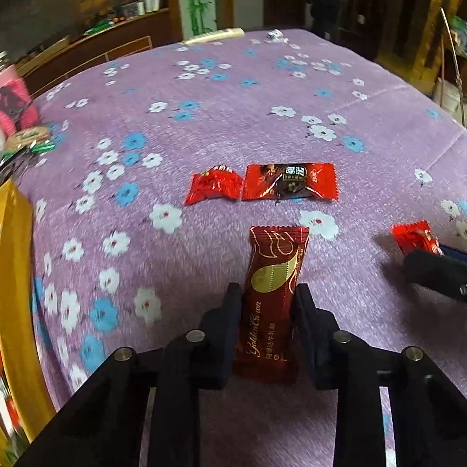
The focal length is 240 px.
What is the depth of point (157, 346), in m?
0.109
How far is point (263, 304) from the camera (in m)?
0.115
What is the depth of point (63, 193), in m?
0.163
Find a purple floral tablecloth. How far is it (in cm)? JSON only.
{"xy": [231, 113], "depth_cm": 22.7}
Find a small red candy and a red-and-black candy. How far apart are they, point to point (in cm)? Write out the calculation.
Small red candy: pixel (213, 188), depth ~ 15.6 cm
Red-and-black candy: pixel (290, 182), depth ~ 15.8 cm
Offset in the image plane ~ 5.1 cm
Depth offset = 15.8 - 15.6 = 0.2 cm
Straight-line distance = sqrt(offset in the image plane**2 + depth offset**2) = sqrt(5.1**2 + 0.2**2) = 5.1 cm
